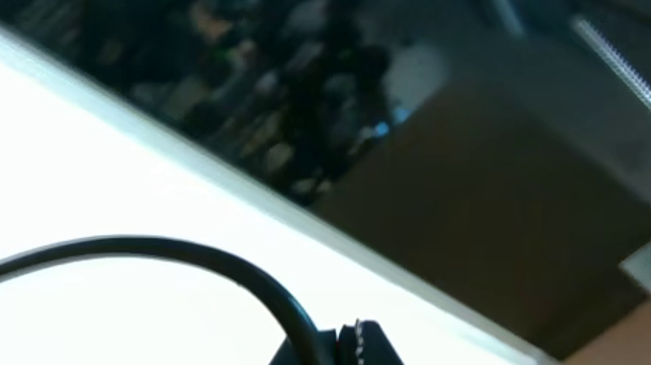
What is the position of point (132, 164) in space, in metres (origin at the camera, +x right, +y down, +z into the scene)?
(-0.147, -0.014, 0.351)

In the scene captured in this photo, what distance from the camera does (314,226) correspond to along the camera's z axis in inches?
19.28

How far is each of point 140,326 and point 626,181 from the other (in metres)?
0.89

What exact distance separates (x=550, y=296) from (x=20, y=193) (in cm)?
100.6

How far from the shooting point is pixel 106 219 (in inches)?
14.51

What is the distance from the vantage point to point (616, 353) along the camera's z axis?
881 millimetres

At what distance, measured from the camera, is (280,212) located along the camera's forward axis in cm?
45.3

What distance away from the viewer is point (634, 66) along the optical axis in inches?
29.14

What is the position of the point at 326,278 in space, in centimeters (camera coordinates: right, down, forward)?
(0.2, 10.8, 51.6)

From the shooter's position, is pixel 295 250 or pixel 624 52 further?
pixel 624 52

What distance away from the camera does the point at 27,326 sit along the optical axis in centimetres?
40.3

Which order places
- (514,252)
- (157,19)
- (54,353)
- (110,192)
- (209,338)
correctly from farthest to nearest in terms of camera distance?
(514,252)
(157,19)
(209,338)
(54,353)
(110,192)

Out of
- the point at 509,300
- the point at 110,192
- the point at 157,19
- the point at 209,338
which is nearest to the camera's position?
the point at 110,192

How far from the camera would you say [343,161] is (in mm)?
691

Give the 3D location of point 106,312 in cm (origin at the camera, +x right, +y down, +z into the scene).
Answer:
(-20.2, 12.0, 42.6)

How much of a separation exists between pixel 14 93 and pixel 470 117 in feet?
1.95

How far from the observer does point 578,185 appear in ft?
2.77

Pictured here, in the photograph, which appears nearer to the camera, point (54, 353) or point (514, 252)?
point (54, 353)

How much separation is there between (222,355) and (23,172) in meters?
0.30

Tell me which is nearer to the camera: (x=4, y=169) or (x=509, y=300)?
(x=4, y=169)

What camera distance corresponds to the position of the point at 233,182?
422 millimetres

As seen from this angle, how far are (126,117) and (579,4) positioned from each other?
63.8cm

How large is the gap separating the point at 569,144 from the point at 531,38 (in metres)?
0.23
